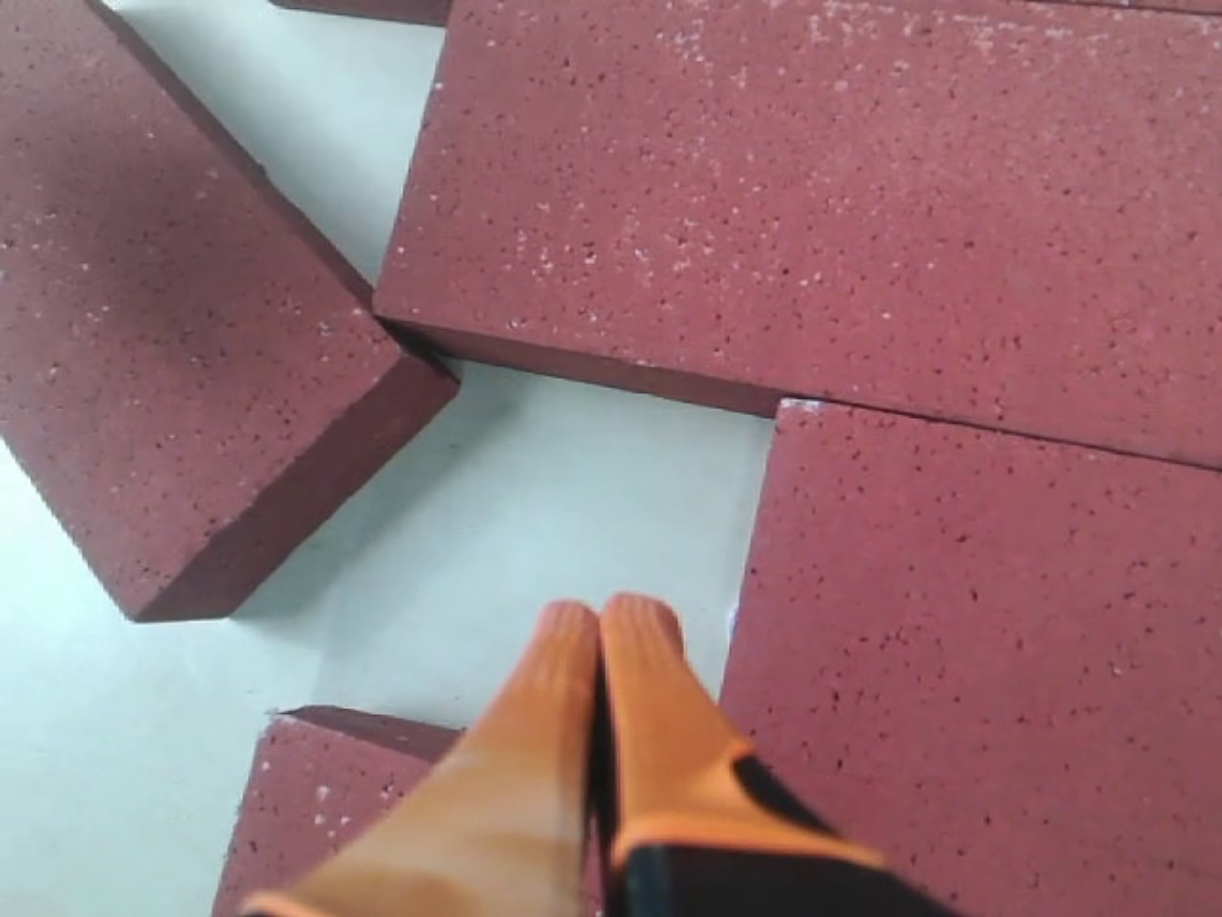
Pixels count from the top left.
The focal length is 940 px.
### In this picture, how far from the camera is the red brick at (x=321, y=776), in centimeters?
26.4 centimetres

